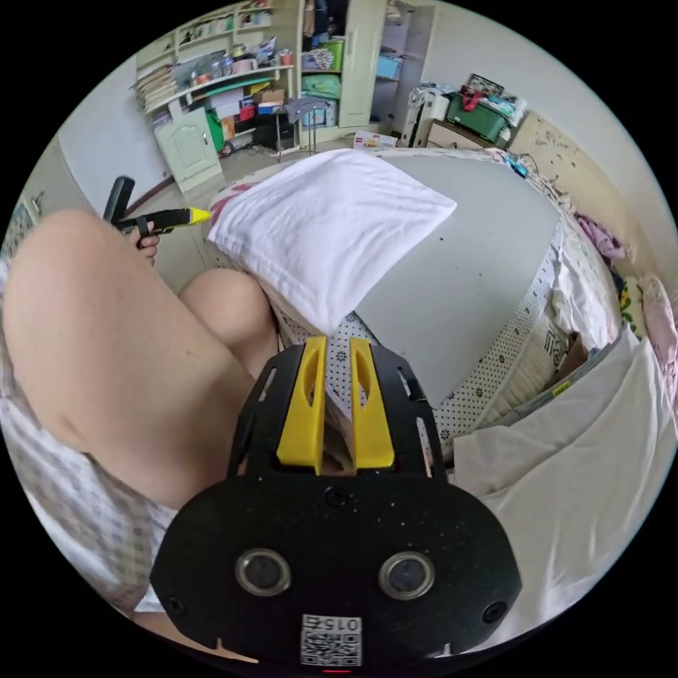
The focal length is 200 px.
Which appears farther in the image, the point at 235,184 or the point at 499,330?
the point at 235,184

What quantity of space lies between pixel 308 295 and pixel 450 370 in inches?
7.70

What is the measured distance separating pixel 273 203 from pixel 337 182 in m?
0.134

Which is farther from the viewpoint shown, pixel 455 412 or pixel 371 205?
pixel 371 205

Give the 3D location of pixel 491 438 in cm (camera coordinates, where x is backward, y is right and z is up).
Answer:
(-16.0, 16.4, -10.0)

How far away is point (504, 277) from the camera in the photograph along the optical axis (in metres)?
0.261

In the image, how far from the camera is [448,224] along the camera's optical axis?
298mm

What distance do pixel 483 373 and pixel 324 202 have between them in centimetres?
35.7

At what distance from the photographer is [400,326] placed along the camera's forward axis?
233mm

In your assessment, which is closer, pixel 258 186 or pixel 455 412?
pixel 455 412

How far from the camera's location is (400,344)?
0.226 m

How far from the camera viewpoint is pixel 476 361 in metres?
0.220

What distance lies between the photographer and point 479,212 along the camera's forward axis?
33.9cm

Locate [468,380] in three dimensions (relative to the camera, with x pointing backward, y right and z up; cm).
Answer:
(-21.3, 16.2, -4.4)

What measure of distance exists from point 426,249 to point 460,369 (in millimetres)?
185

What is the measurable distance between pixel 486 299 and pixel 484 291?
1.5cm

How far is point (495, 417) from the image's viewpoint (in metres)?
0.201

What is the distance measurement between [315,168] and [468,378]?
0.472 metres

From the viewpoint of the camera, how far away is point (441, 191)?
0.360 metres

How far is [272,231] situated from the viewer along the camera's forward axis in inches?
10.61

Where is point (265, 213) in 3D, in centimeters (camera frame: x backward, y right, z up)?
(-27.7, -11.8, 21.5)
